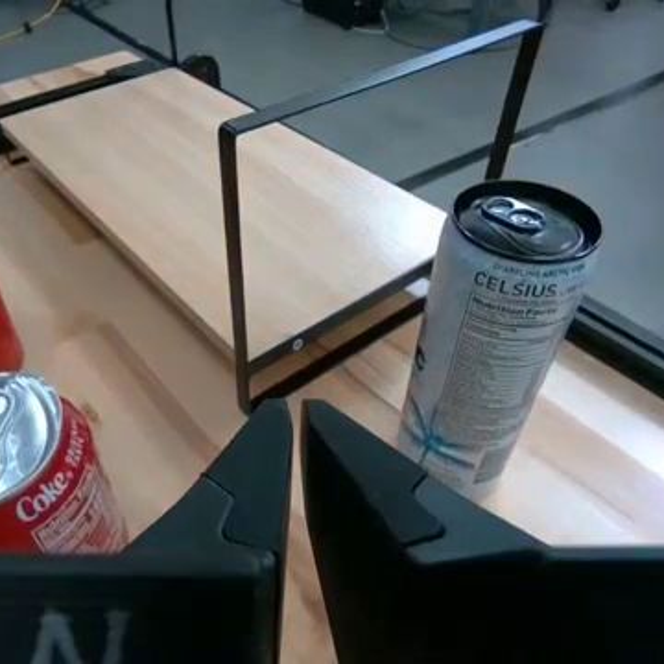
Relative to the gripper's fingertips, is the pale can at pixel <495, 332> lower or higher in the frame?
Higher.
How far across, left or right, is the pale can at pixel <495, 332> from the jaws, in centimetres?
Right 8 cm.
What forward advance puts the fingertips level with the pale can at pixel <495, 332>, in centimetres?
12 cm.
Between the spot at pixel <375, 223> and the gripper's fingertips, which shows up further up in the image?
The spot at pixel <375, 223>.
